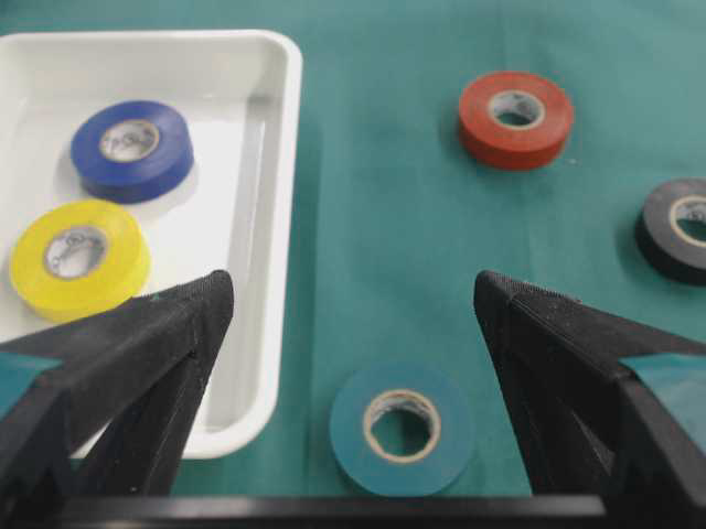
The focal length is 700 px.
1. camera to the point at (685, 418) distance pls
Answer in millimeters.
87 millimeters
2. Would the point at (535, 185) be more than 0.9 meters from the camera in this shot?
Nope
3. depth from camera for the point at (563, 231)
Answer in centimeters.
43 centimeters
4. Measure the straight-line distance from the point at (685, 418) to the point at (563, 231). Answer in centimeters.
36 centimeters
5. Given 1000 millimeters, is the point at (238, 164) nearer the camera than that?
Yep
